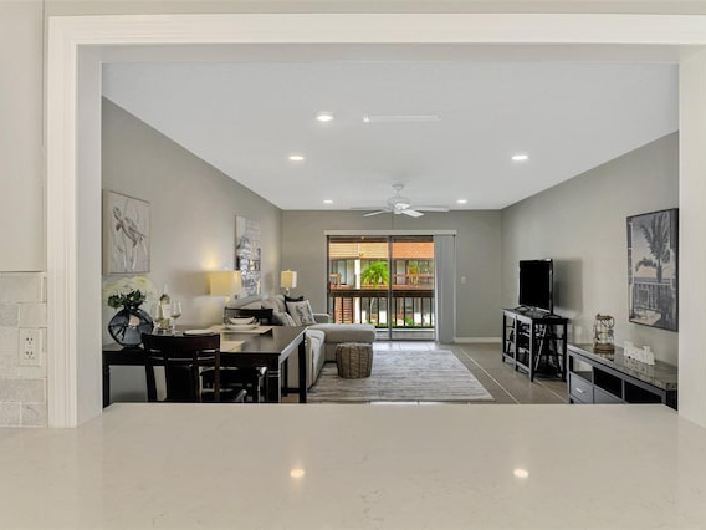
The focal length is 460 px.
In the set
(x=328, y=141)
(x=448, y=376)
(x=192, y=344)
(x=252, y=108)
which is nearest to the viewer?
(x=192, y=344)

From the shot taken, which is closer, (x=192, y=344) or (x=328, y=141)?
(x=192, y=344)

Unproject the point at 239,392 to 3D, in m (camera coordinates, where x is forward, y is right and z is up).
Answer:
(3.07, -0.76, -0.85)

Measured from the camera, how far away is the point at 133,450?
3.58ft

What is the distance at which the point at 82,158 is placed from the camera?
125 centimetres

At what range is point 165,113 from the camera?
127 inches

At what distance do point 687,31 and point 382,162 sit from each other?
3.49 metres

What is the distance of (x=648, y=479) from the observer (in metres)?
0.92

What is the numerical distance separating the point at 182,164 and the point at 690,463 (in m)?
4.11

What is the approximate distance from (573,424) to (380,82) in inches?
81.5

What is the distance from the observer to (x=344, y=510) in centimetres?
82

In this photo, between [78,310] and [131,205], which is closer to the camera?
[78,310]

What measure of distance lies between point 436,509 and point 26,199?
122cm

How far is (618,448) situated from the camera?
1083mm

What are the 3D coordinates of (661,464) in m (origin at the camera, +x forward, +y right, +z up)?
(0.99, 0.68, -0.44)

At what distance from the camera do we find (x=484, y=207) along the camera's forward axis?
8081 mm

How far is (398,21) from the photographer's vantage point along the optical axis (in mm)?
1183

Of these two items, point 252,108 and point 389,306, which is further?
point 389,306

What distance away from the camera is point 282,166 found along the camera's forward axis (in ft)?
15.7

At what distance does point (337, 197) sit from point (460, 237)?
2.83 meters

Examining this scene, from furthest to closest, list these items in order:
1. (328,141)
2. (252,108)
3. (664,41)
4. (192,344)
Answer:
(328,141), (252,108), (192,344), (664,41)

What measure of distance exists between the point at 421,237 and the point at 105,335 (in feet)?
20.9

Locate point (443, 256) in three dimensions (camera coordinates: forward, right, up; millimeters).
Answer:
(8523, 1692, 152)
